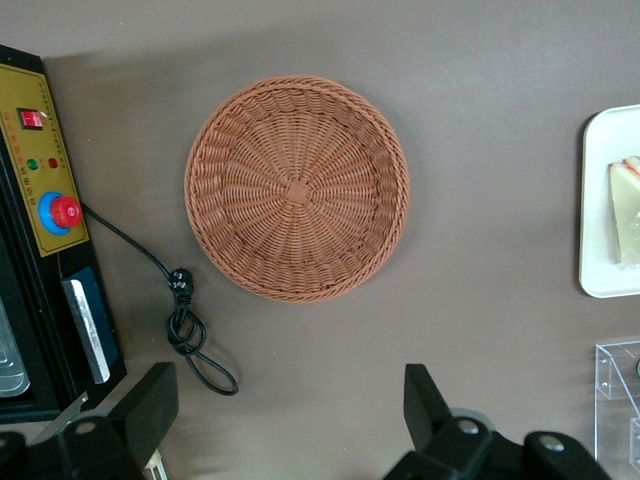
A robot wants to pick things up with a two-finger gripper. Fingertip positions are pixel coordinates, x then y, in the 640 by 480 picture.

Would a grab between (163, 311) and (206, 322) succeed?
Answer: Yes

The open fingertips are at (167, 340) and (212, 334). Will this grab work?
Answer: Yes

